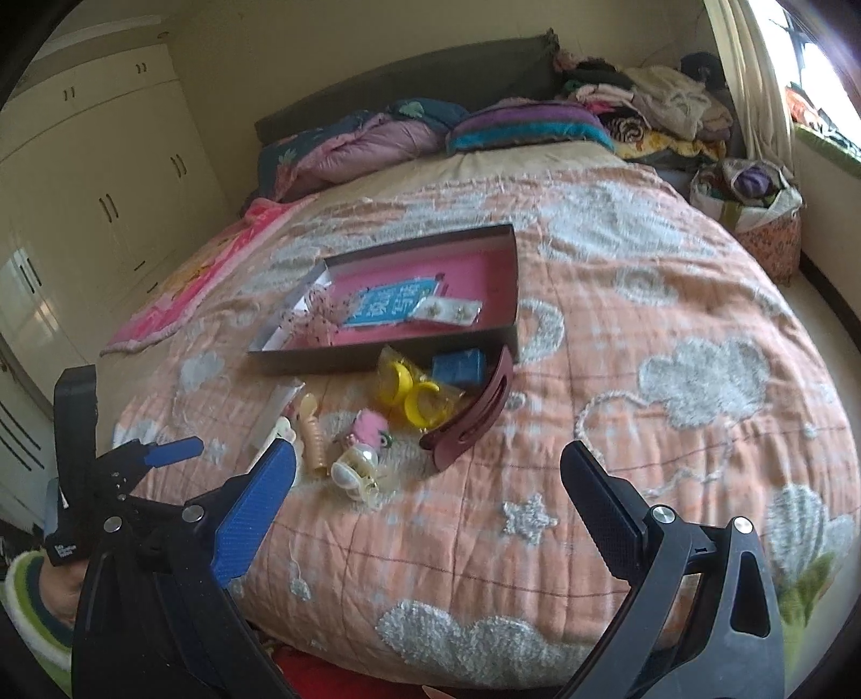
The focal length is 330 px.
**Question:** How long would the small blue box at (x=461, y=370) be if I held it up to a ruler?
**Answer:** 0.044 m

